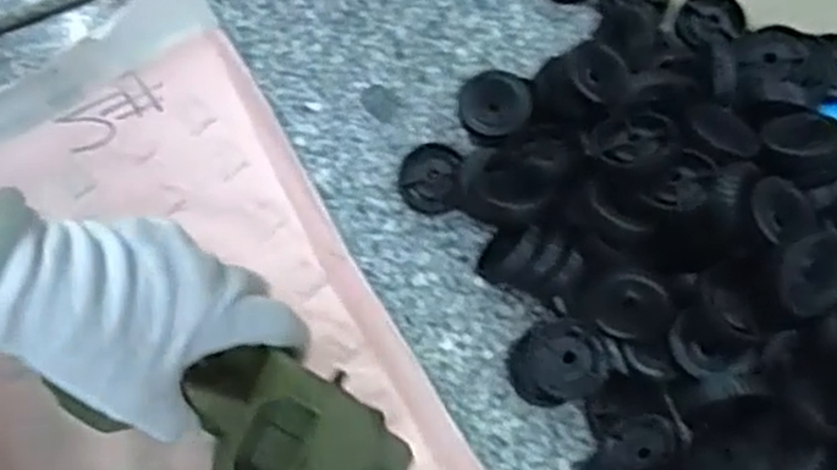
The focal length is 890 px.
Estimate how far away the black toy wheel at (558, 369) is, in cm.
49.8
